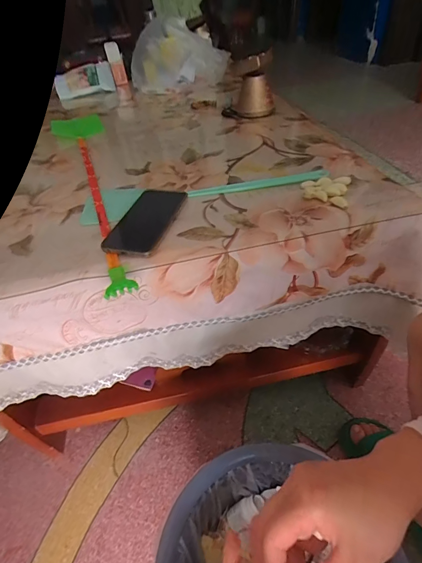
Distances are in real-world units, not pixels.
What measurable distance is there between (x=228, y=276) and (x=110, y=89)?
103.8 cm

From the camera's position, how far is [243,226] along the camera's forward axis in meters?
0.48

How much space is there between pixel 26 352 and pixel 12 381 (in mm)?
73

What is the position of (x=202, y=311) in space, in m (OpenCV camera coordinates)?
(-0.012, 0.045, 0.501)

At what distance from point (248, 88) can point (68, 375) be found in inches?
28.76

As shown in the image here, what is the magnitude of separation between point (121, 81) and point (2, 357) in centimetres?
115.1

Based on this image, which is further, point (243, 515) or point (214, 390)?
point (214, 390)

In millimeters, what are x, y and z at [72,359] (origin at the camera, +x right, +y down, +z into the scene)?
(-211, 118, 512)

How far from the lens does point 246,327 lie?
1.765 feet

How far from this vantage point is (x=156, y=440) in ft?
2.45

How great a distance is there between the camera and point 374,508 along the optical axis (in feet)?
0.79

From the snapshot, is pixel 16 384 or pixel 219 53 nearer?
pixel 16 384

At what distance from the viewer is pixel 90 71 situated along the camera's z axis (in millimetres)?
1184

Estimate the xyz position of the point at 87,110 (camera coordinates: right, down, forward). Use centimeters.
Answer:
(-38.0, -52.9, 104.1)

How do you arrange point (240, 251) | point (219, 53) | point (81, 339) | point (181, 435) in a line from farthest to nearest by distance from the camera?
point (219, 53) → point (181, 435) → point (81, 339) → point (240, 251)

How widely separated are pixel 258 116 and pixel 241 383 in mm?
617

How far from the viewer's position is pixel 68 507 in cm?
66.0

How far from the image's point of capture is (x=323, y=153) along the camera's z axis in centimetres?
62.2

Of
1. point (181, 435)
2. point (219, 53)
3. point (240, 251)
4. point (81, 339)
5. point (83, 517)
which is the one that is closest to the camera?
point (240, 251)

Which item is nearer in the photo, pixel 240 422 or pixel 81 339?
pixel 81 339

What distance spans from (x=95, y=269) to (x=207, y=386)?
0.37m

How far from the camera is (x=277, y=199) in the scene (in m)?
0.52

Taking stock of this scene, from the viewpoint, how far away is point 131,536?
61.5cm
